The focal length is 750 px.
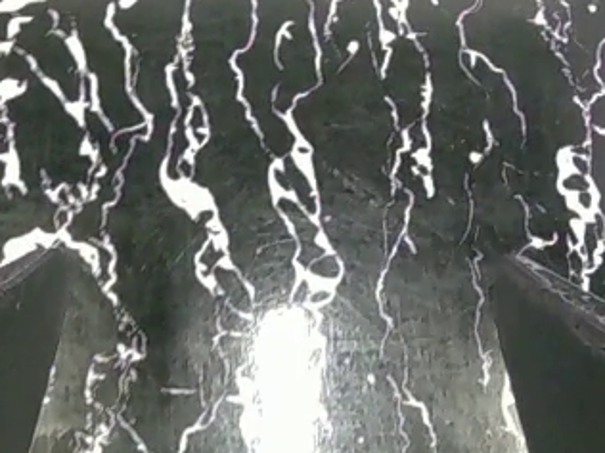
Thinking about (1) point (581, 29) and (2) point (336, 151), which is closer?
(2) point (336, 151)

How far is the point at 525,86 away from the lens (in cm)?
42.4

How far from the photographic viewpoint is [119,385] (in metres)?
0.352

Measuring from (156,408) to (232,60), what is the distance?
0.584ft

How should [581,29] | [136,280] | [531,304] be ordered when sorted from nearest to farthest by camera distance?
[531,304] → [136,280] → [581,29]

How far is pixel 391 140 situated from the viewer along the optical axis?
1.313 ft

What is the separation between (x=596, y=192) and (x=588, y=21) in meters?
0.104

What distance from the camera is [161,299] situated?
36.2cm

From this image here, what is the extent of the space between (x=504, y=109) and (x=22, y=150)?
258 millimetres

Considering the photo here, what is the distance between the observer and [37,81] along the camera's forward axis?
0.361 metres

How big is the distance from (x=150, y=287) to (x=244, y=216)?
58 millimetres

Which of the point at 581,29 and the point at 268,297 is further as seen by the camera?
the point at 581,29

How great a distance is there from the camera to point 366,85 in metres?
0.401

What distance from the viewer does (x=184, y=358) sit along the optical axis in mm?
361

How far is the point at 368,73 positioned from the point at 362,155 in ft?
0.152

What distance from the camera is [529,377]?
0.132 m

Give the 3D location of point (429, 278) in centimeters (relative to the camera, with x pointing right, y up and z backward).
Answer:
(6.6, -2.7, -39.5)

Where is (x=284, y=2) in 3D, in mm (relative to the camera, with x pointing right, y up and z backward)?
(-10, 121, -397)

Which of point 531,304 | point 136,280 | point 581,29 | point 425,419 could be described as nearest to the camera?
point 531,304

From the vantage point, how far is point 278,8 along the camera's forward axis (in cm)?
39.6

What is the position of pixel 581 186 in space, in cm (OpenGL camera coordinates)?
(15.7, 2.3, -42.3)

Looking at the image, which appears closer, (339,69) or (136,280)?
(136,280)
